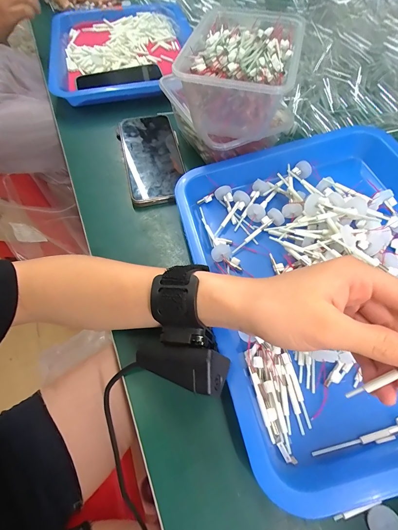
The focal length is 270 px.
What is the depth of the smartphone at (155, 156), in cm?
37.8
